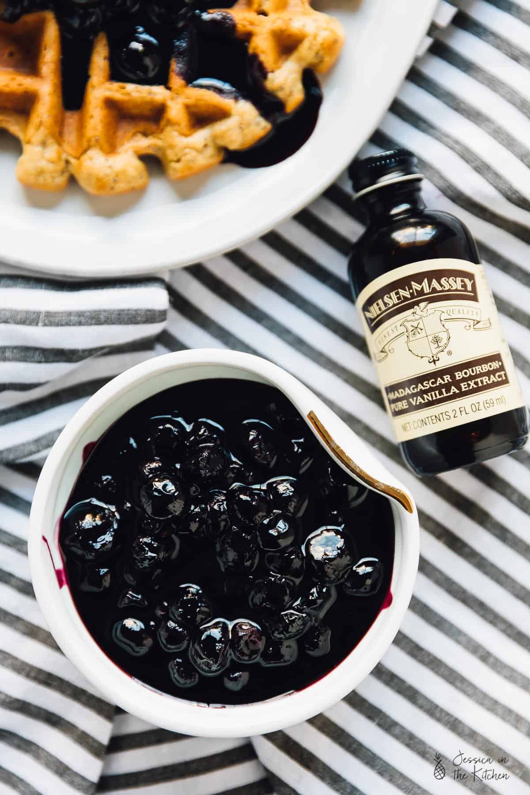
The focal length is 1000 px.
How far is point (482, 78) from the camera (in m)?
0.349
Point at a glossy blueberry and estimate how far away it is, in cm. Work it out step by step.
Location: (90, 530)
Edges: (87, 500), (94, 560)
Size in the image = √((94 - 87)² + (560 - 500)²) = 60 px
Actual size ≈ 1.7 cm
Depth = focal length · actual size / size in the image = 1000 · 1.7 / 60 = 28.3 cm
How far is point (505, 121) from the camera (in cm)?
34.6
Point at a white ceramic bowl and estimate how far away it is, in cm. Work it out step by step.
Location: (67, 611)
Edges: (98, 391), (315, 712)
Size in the image = √((315 - 98)² + (712 - 391)²) = 387 px
Actual size ≈ 10.7 cm
Depth = focal length · actual size / size in the image = 1000 · 10.7 / 387 = 27.6 cm
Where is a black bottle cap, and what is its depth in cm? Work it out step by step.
Location: (383, 169)
Edges: (350, 178), (417, 160)
Size in the image = √((417 - 350)² + (178 - 160)²) = 69 px
Actual size ≈ 2.3 cm
Depth = focal length · actual size / size in the image = 1000 · 2.3 / 69 = 33.3 cm
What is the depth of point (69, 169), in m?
0.331
